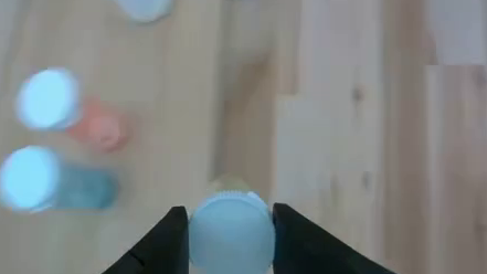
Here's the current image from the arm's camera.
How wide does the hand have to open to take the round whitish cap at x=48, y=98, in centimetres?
approximately 2.8cm
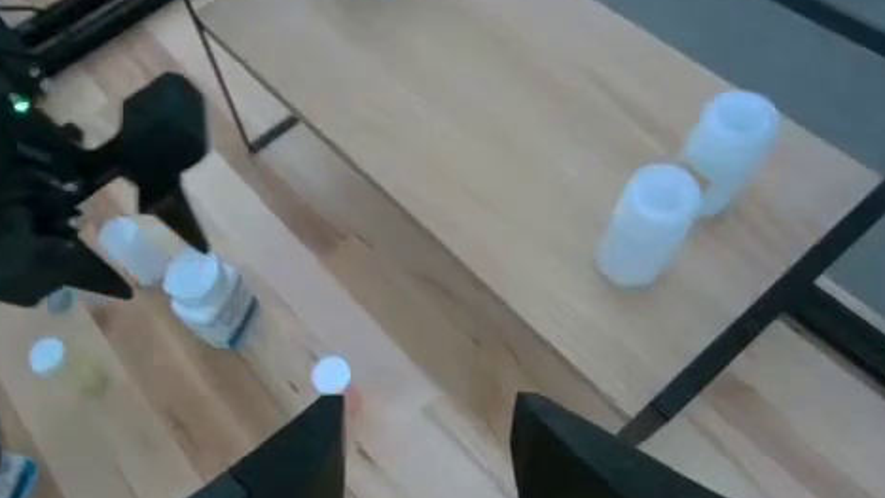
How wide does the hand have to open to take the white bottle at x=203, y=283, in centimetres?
approximately 5.1cm
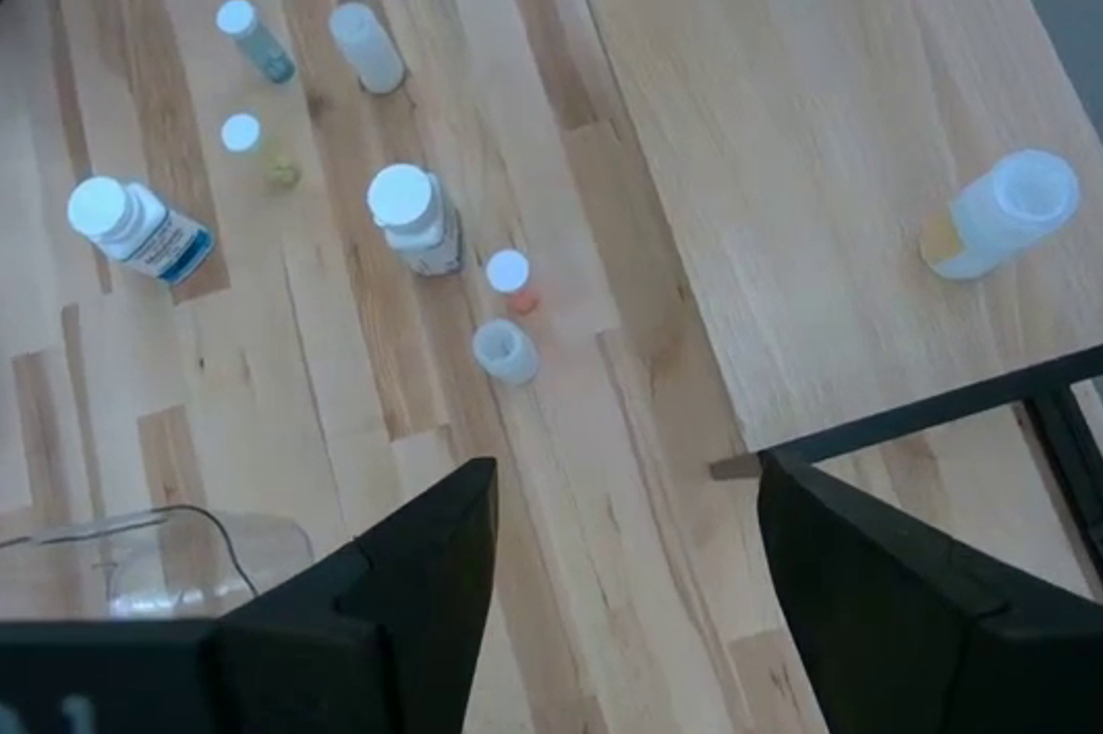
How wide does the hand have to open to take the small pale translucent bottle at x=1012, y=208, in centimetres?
approximately 3.3cm
